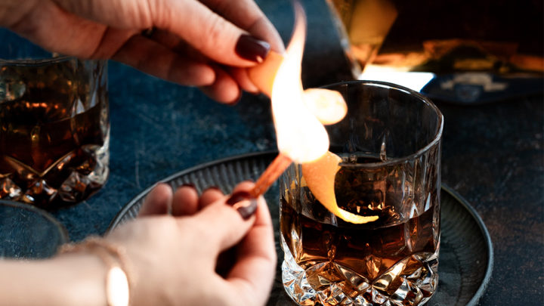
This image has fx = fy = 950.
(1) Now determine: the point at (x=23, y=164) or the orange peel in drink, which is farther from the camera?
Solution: point at (x=23, y=164)
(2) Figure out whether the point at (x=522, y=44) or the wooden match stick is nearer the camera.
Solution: wooden match stick
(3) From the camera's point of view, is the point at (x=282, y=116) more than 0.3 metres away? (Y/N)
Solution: Y
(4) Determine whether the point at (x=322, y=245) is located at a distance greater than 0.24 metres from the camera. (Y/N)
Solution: Y
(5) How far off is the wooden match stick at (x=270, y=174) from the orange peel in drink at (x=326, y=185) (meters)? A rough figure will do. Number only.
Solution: 0.04
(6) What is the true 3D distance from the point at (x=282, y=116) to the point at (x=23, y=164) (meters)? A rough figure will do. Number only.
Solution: 0.18
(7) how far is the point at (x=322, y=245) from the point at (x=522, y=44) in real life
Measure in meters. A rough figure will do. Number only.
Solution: 0.27
